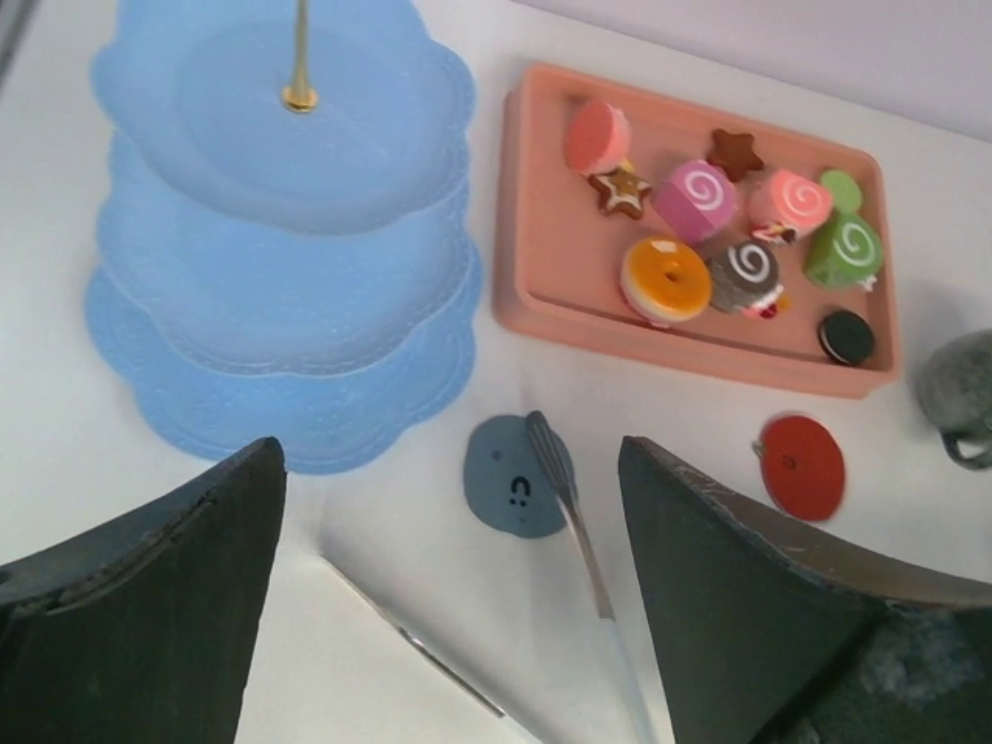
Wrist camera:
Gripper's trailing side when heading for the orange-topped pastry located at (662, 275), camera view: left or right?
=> left
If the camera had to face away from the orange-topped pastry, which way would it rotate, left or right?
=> left
